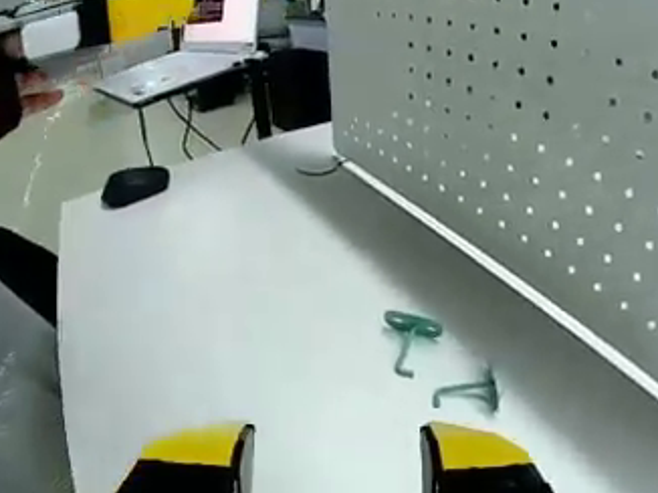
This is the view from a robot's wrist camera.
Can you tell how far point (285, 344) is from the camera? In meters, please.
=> 0.315m.
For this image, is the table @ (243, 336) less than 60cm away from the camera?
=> Yes.
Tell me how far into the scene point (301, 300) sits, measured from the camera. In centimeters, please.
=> 35.6cm.
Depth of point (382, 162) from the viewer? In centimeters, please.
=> 47.6cm.
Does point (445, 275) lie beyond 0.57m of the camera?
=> No.
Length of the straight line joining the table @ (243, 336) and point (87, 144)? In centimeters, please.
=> 372.8cm.
